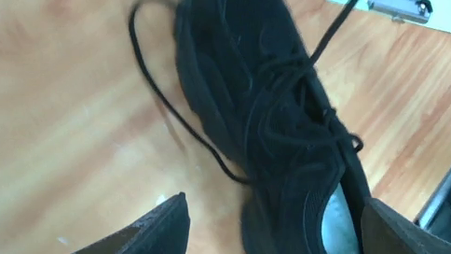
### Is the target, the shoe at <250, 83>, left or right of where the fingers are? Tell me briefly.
Left, judging by the image.

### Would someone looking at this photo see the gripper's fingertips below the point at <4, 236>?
No.

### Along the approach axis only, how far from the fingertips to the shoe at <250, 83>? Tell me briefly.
12.6 cm from the fingertips.

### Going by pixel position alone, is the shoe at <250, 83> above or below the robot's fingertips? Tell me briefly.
The shoe at <250, 83> appears above the robot's fingertips in the photo.

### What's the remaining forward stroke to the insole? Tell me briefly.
It's 6.5 cm.

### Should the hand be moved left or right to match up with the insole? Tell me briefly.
My answer: right.

